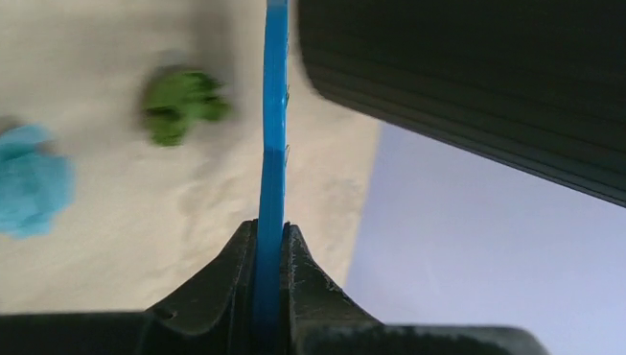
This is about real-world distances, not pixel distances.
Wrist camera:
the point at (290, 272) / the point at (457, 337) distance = 6.5 centimeters
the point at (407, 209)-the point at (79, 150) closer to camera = the point at (79, 150)
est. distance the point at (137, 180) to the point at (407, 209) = 38.2 centimeters
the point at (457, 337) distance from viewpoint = 3.4 centimeters
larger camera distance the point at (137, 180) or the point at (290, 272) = the point at (137, 180)
